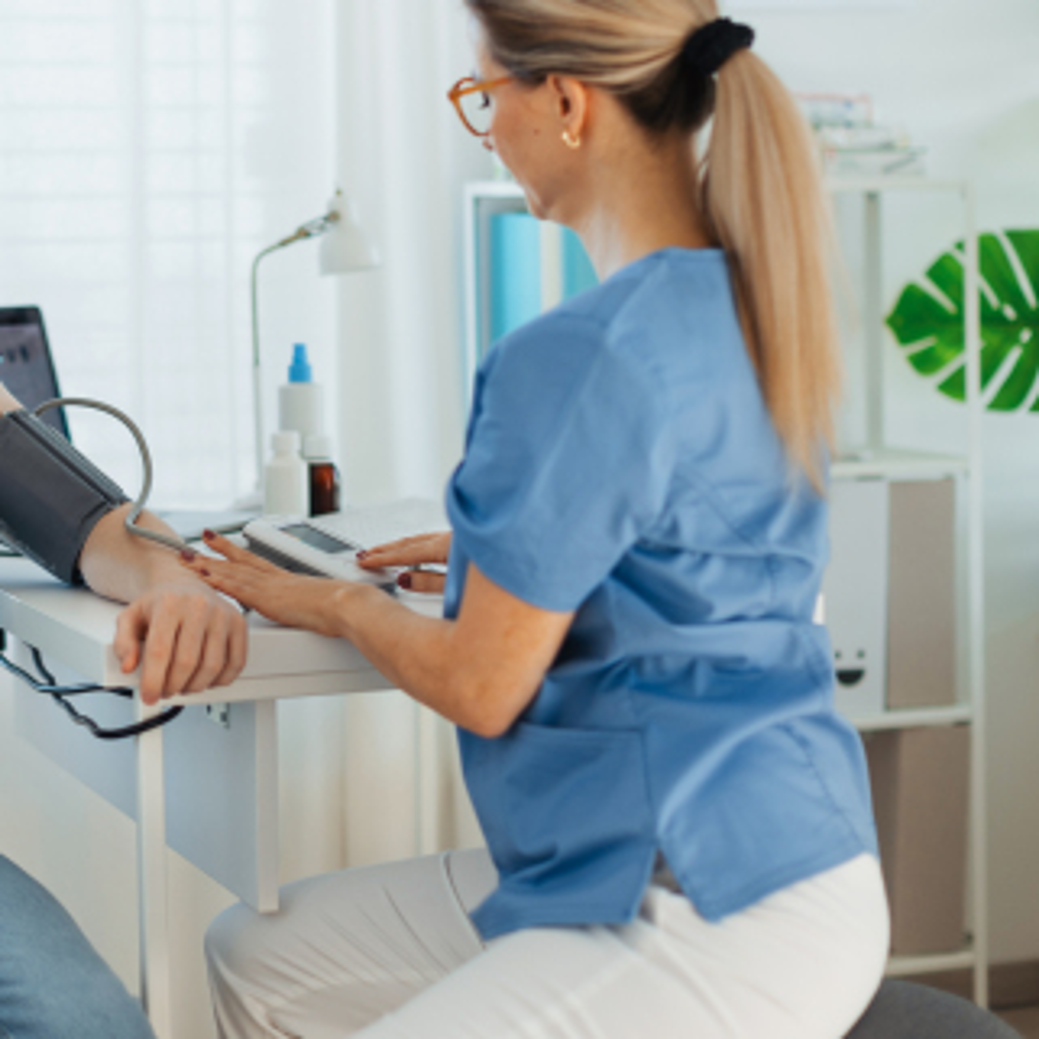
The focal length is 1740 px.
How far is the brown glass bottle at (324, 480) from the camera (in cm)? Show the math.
Opposite edges: (319, 433), (326, 514)
True span ~ 9.2 cm
Apparent span = sqrt((326 - 319)**2 + (514 - 433)**2) = 81 px
Depth = focal length * true span / apparent span = 1740 * 9.2 / 81 = 197.6 cm
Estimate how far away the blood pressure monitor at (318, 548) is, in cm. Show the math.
Opposite edges: (244, 530), (392, 581)
True span ~ 13.9 cm
Apparent span = sqrt((392 - 244)**2 + (581 - 530)**2) = 157 px
Depth = focal length * true span / apparent span = 1740 * 13.9 / 157 = 154.1 cm
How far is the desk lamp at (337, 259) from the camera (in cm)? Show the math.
Opposite edges: (339, 188), (256, 488)
True span ~ 38.6 cm
Apparent span = sqrt((339 - 256)**2 + (488 - 188)**2) = 311 px
Depth = focal length * true span / apparent span = 1740 * 38.6 / 311 = 216.0 cm
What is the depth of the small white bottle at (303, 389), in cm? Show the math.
Opposite edges: (296, 343), (302, 447)
True span ~ 12.6 cm
Apparent span = sqrt((302 - 296)**2 + (447 - 343)**2) = 104 px
Depth = focal length * true span / apparent span = 1740 * 12.6 / 104 = 210.8 cm
